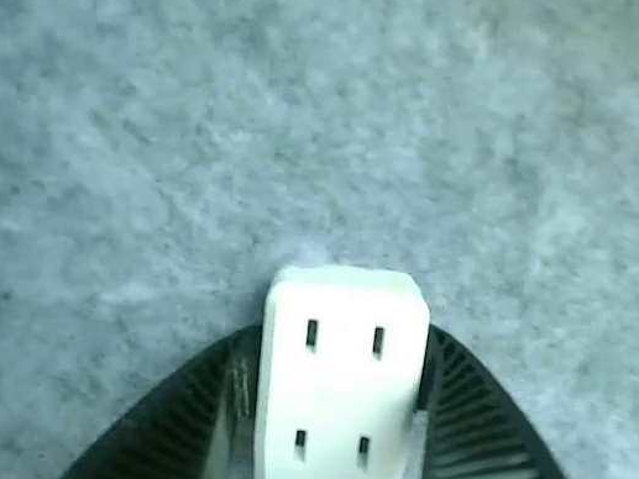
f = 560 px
camera to the white rectangular outlet block at <336, 408> distance pls
Reply in plain English. Answer: From the look of it, the white rectangular outlet block at <336, 408> is 116 mm from the camera.
Are the camera and the spot at <392, 32> separated by more than 60 mm? True or false? Answer: true
When you look at this picture and think about how far things are from the camera, which would you say is nearer, the spot at <530, 26> or the spot at <439, 406>? Reply in plain English. Answer: Between the spot at <439, 406> and the spot at <530, 26>, the nearer to the camera turns out to be the spot at <439, 406>.
How far back from the lens is the spot at <527, 17>? Reply in plain English. Answer: The range from the camera to the spot at <527, 17> is 125 mm.
Can you measure the white rectangular outlet block at <336, 408> to the spot at <392, 32>? Reply in plain English. Answer: From the white rectangular outlet block at <336, 408> to the spot at <392, 32> it is 82 mm.
The spot at <530, 26> to the spot at <627, 254>, how far? Reply in plain English. Answer: Straight-line distance, the spot at <530, 26> to the spot at <627, 254>: 61 mm.
The spot at <502, 338> is how far from the camera? Reply in plain English. Answer: Seen from the camera, the spot at <502, 338> lies at a depth of 145 mm.
Camera distance of the spot at <627, 254>? Reply in plain English. Answer: The distance between the lens and the spot at <627, 254> is 141 mm.
